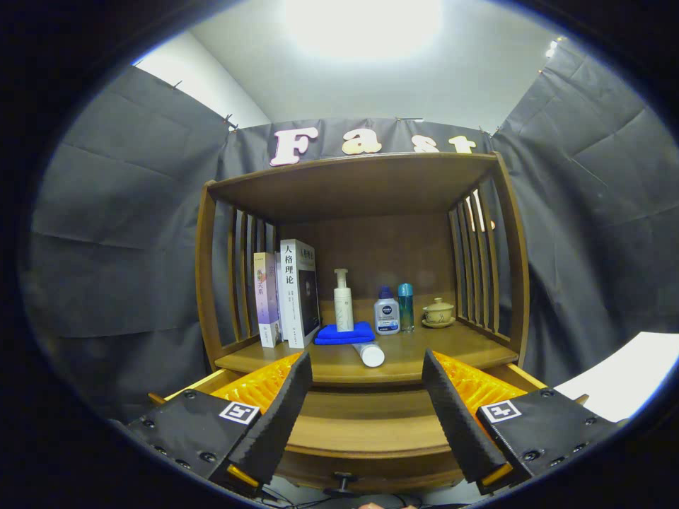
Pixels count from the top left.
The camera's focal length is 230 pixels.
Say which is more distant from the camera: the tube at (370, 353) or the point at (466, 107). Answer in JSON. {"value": "point at (466, 107)"}
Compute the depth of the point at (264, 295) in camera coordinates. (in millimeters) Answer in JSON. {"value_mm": 460}
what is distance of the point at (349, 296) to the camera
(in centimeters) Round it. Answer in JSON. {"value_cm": 54}
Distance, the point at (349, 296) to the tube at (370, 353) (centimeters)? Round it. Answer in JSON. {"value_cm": 23}
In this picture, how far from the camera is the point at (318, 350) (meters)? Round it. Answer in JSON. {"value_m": 0.42}
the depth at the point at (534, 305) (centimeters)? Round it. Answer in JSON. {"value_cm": 77}
